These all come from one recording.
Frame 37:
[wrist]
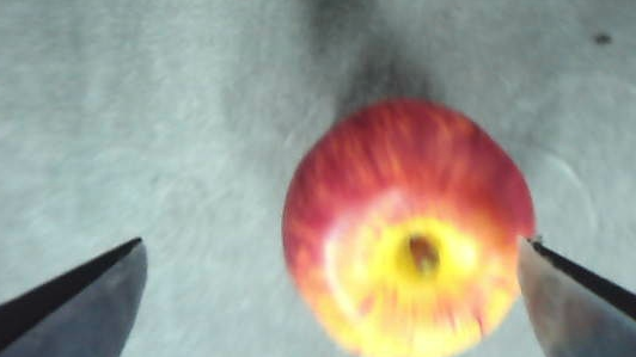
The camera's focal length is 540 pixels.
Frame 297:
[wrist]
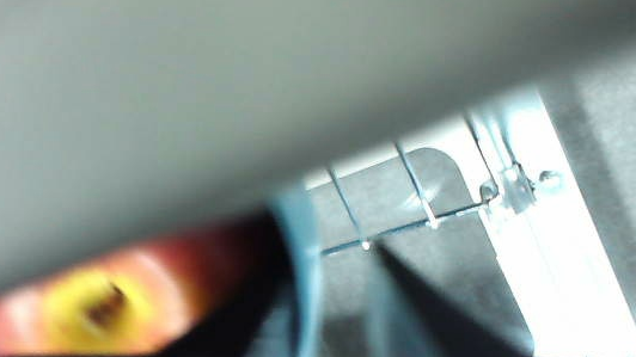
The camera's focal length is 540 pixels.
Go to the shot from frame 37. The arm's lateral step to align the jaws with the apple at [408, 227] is 0.018 m right.
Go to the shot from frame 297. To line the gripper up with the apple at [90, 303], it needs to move 0.043 m left.
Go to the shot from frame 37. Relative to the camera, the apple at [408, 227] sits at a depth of 0.138 m.
